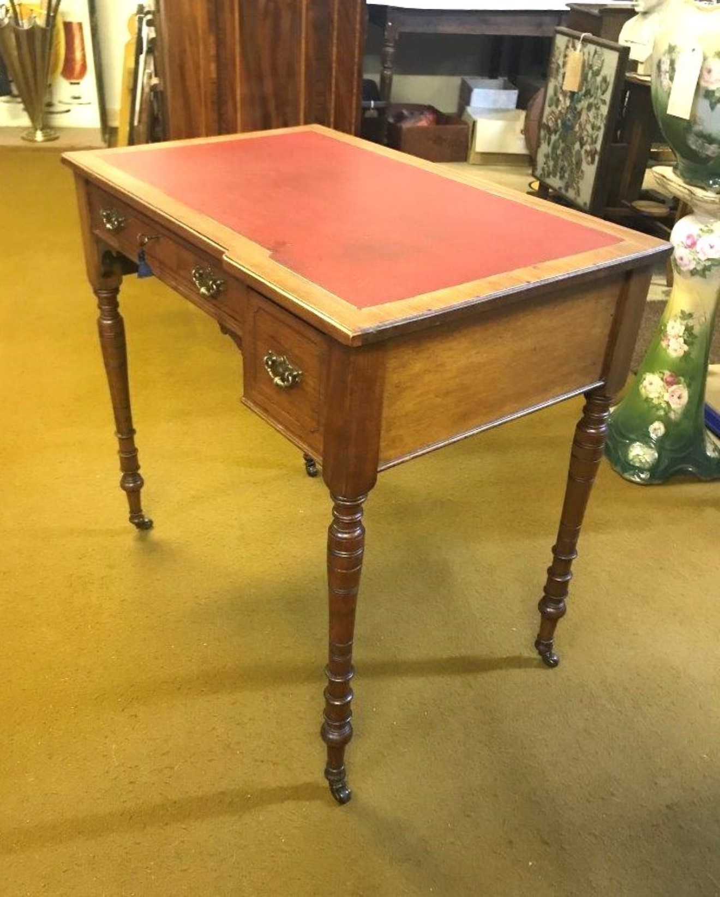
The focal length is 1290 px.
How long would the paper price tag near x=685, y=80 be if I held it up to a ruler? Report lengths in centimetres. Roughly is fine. 15 cm
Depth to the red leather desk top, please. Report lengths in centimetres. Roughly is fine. 199 cm
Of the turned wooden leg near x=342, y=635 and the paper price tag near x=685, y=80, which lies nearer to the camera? The turned wooden leg
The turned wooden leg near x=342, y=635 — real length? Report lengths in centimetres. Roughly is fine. 45 cm
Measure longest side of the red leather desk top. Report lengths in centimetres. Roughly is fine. 80 cm
